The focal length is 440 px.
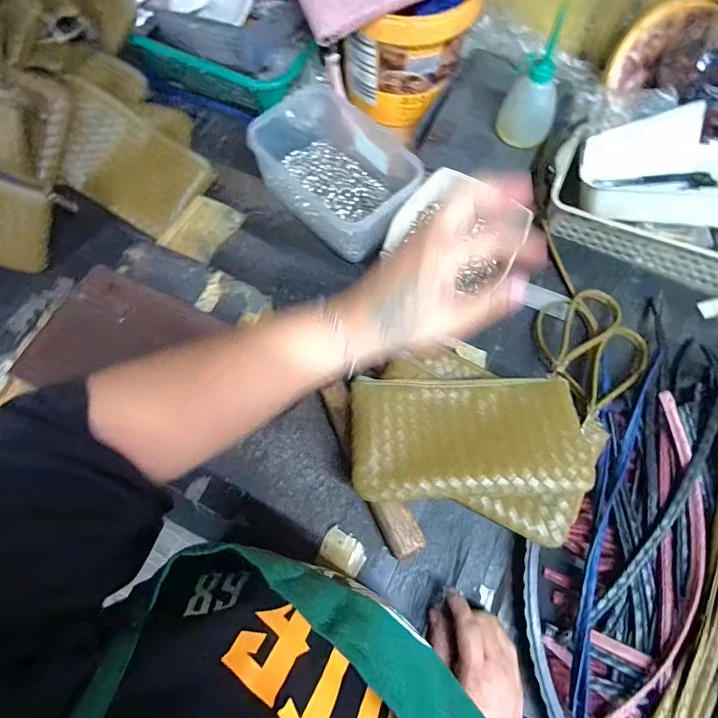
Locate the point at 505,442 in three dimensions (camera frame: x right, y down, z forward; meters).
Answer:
(0.130, 0.074, 0.394)

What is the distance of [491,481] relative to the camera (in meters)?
0.372

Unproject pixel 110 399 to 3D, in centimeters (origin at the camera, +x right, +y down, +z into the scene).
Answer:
(-13.9, 2.3, 24.6)

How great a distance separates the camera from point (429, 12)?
516mm

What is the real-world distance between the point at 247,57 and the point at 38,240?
355mm

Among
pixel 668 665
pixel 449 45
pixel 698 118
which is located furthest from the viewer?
pixel 449 45

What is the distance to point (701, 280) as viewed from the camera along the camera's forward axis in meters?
0.530

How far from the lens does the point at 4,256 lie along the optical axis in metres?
0.510

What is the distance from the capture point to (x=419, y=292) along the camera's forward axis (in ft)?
0.808

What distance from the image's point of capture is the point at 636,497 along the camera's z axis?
1.402ft

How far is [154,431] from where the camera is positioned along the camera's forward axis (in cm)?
25.3

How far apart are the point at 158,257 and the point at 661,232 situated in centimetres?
56.3

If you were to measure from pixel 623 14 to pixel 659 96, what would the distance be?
185mm

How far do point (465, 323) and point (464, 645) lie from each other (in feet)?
0.884

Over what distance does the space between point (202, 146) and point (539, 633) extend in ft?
2.241

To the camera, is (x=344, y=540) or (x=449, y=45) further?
(x=449, y=45)

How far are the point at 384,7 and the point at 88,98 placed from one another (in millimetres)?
359

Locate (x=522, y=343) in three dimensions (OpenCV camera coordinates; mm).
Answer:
(184, -17, 496)

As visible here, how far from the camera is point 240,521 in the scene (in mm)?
419

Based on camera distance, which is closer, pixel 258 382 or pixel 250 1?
pixel 258 382

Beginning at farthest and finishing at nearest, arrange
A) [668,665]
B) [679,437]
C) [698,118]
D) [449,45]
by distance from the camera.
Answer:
[449,45]
[698,118]
[679,437]
[668,665]

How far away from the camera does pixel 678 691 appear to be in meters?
0.357

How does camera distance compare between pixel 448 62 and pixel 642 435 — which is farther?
pixel 448 62
